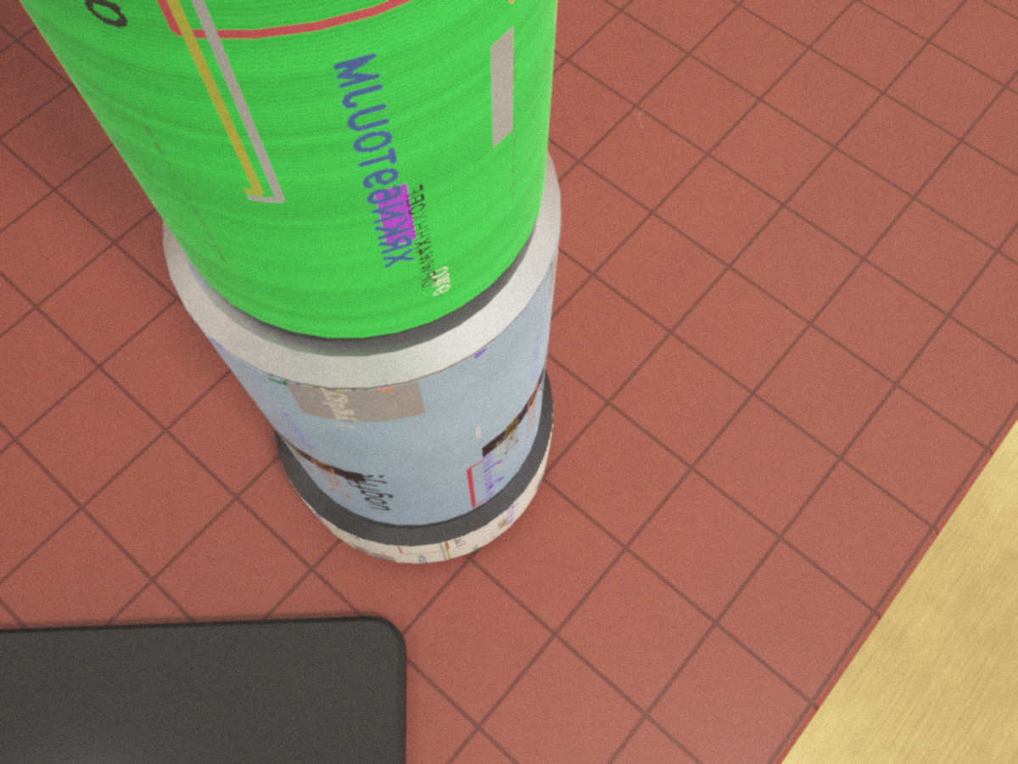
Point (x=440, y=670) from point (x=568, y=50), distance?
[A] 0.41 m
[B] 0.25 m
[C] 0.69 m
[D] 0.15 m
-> B
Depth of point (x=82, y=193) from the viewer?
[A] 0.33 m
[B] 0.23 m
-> A
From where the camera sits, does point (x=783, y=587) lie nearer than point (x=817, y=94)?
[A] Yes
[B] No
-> A
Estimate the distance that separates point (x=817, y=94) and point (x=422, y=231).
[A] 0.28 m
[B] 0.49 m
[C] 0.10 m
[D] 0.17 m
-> A
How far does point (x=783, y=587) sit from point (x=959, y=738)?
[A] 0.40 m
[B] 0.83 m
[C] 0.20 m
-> B
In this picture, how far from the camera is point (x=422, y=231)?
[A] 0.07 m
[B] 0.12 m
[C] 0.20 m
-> B
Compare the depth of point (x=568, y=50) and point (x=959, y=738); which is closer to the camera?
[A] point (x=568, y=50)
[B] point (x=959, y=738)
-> A
